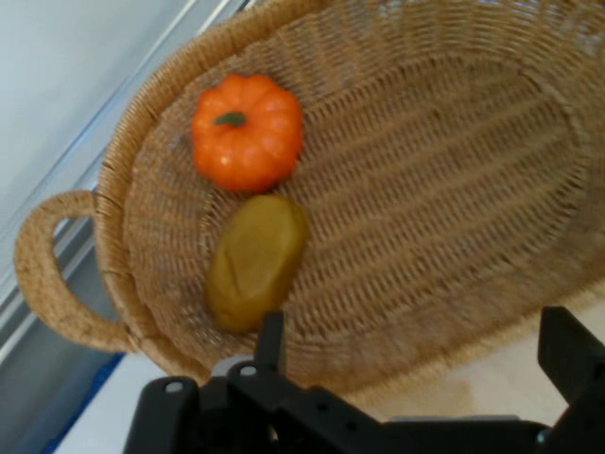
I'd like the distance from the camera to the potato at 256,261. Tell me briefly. Depth: 34.1 centimetres.
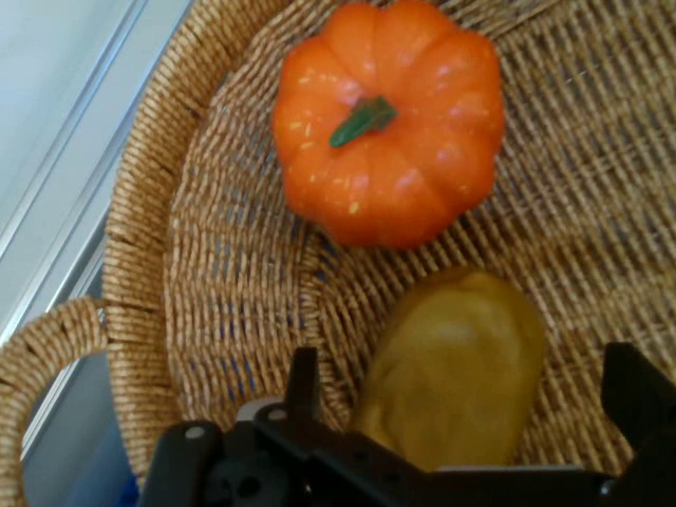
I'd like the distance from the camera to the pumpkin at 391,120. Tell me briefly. Depth: 20.0 centimetres.
